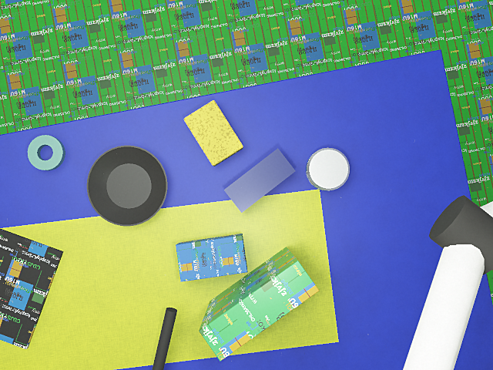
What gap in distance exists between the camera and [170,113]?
50.64 inches

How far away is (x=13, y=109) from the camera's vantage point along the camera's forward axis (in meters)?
2.14

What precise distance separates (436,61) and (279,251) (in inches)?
19.82

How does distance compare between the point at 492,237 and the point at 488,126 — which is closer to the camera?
the point at 492,237

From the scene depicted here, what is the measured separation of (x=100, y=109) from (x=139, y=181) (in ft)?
3.09

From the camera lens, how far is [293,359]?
127.3 centimetres

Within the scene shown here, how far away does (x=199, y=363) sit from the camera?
4.178 feet

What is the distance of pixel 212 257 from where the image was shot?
47.42 inches

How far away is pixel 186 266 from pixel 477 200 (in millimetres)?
1297

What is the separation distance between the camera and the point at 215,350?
38.52 inches

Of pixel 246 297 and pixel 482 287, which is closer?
pixel 246 297

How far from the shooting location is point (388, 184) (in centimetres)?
128.2

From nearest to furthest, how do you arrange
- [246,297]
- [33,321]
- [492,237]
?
[492,237] → [246,297] → [33,321]

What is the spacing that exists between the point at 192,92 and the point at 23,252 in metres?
1.02

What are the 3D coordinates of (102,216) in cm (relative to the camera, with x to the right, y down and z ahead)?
(-28.6, 6.2, 125.7)

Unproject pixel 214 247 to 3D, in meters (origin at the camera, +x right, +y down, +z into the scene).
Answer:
(-0.061, 0.120, 1.205)

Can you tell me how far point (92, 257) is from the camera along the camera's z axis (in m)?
1.28
